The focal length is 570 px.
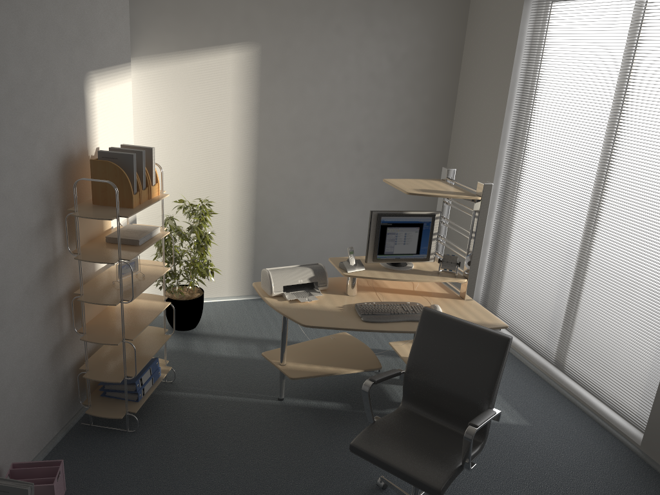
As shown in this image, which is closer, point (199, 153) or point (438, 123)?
point (199, 153)

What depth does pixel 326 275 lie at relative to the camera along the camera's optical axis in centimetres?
396

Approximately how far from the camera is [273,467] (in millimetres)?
3317

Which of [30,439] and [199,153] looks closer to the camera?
[30,439]

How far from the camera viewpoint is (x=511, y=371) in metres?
4.57

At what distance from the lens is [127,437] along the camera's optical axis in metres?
3.47

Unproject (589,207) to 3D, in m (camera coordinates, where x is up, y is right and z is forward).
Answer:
(0.28, 1.86, 4.10)

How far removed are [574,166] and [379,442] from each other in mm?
2634

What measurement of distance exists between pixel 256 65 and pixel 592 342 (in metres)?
3.43

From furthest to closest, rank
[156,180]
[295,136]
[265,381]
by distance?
[295,136], [265,381], [156,180]

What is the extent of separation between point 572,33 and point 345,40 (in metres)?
1.85

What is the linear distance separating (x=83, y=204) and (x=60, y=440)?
141 cm

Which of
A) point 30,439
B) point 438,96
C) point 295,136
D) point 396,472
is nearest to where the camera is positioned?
point 396,472

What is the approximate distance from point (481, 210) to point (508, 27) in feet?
6.33

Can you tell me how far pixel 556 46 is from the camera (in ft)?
14.8

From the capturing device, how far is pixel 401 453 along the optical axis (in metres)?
2.68

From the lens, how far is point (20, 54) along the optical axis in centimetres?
271

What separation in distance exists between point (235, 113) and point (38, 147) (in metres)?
2.20

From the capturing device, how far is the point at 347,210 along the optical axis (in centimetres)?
557

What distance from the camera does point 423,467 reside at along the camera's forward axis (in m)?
2.60

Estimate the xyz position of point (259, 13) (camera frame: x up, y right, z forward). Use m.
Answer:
(1.93, -0.58, 4.71)

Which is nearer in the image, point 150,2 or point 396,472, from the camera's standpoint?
point 396,472

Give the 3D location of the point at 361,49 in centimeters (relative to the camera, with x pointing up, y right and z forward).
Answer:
(176, 28, 509)
